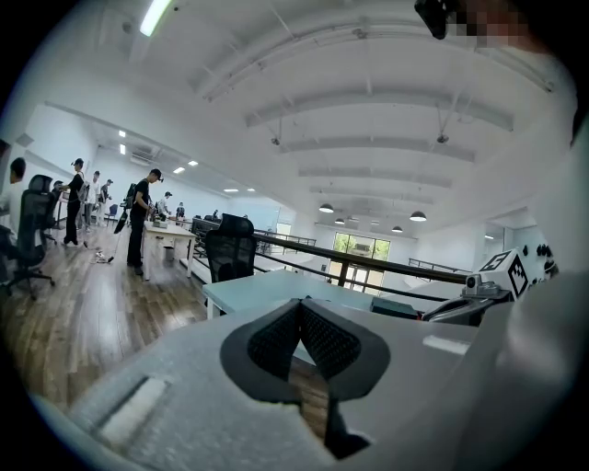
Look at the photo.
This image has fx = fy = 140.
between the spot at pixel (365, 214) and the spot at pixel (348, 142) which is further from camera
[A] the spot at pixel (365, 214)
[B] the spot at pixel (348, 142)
[A]
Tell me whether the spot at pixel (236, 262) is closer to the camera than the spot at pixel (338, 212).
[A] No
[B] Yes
[B]
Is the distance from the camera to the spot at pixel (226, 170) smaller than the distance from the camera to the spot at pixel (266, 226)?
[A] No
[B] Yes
[B]
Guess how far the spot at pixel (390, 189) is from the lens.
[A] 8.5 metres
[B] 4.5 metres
[B]
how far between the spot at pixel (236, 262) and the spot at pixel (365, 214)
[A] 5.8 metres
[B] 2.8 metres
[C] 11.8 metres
[A]
